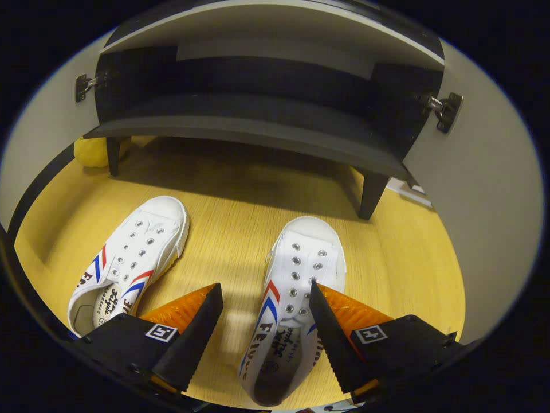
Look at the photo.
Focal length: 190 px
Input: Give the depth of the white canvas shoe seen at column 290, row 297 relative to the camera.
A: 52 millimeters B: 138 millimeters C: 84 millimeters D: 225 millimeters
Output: B: 138 millimeters
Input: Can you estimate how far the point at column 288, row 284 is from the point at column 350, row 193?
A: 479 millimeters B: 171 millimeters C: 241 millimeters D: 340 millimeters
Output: C: 241 millimeters
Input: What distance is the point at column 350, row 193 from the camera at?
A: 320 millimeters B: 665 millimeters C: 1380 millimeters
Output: A: 320 millimeters
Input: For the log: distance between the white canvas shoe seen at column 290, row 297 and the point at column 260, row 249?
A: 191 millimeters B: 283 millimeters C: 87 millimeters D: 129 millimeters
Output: C: 87 millimeters
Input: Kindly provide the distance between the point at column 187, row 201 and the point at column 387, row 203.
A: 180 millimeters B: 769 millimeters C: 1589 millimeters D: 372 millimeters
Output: D: 372 millimeters
